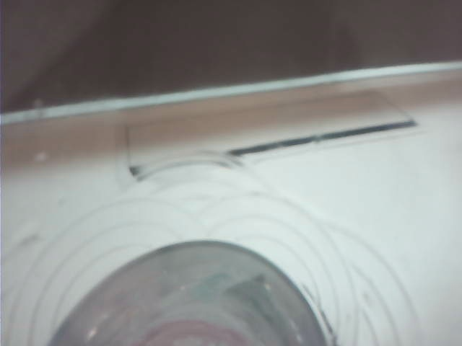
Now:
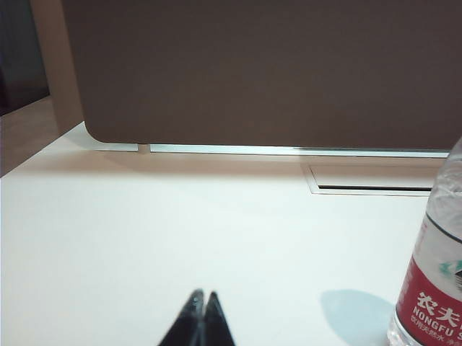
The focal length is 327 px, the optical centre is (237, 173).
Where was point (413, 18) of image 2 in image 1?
out of view
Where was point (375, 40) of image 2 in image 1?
out of view
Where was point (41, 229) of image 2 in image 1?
out of view
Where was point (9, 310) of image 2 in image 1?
out of view
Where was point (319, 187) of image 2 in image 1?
[130, 169]
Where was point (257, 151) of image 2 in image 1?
[50, 114]
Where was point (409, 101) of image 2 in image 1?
[245, 19]
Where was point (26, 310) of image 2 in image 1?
out of view
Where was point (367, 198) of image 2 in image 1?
[194, 179]
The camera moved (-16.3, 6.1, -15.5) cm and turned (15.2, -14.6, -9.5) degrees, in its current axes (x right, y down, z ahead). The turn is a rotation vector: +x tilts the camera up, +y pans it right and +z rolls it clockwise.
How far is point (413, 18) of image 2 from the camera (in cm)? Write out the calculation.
Match in image 1: out of view, so can't triangulate
Depth by eye ≈ 50.5 cm
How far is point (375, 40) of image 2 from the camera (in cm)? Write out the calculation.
Match in image 1: out of view, so can't triangulate
Depth by eye ≈ 52.4 cm
